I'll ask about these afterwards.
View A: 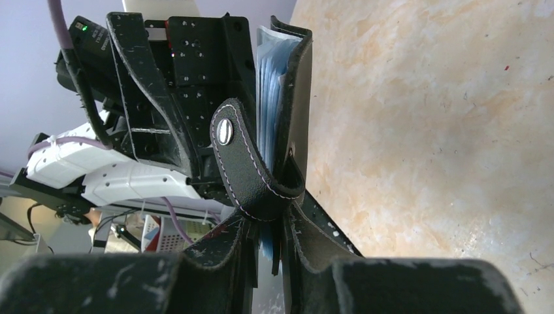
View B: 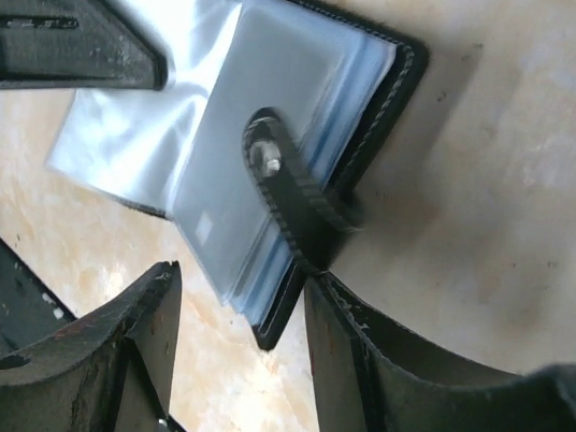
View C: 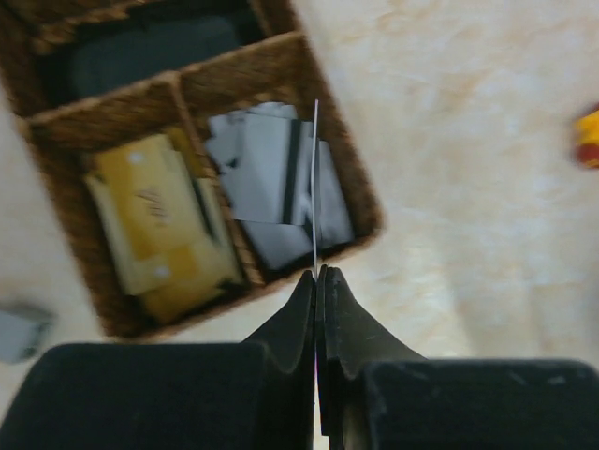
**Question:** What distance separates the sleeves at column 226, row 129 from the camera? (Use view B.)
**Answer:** 16.3 centimeters

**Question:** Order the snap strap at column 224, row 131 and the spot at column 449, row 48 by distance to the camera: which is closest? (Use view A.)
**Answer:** The snap strap at column 224, row 131

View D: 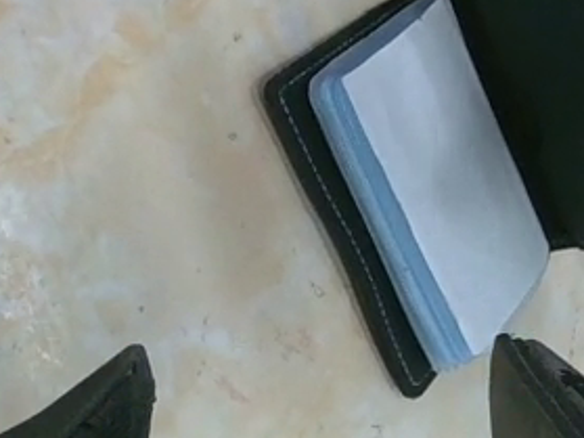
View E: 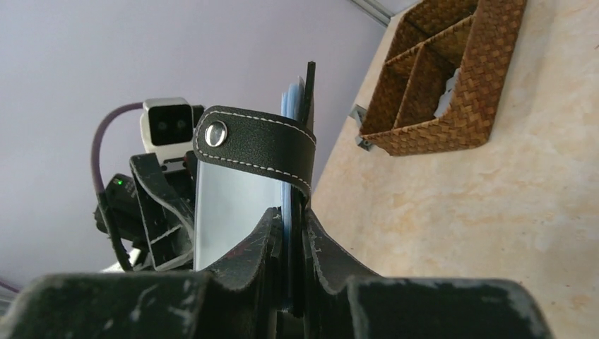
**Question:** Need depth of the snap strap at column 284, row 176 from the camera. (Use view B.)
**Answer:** 13.4 centimeters

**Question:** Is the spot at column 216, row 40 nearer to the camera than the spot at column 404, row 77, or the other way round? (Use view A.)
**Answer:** The spot at column 216, row 40

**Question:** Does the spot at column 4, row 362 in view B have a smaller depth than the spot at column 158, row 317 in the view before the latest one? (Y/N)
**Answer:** Y

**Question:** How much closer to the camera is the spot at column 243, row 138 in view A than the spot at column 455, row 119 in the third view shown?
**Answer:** 25.0 centimeters

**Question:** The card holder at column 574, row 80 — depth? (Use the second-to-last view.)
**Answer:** 25.6 centimeters

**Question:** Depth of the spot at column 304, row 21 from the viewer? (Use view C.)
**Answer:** 35.4 centimeters

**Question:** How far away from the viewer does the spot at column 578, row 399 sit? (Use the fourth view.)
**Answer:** 12.2 centimeters

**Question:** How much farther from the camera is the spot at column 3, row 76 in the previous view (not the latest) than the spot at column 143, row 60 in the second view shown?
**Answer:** 2.7 centimeters

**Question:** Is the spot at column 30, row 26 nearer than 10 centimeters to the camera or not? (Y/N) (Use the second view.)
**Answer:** N

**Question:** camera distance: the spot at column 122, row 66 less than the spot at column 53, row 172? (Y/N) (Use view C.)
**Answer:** N

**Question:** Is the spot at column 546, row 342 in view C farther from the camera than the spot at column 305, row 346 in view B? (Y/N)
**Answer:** Y

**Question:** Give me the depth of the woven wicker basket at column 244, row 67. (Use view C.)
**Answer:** 28.9 centimeters

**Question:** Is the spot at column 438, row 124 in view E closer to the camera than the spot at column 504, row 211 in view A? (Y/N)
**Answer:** N

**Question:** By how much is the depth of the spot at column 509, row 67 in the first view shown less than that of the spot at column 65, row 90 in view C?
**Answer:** 12.4 centimeters

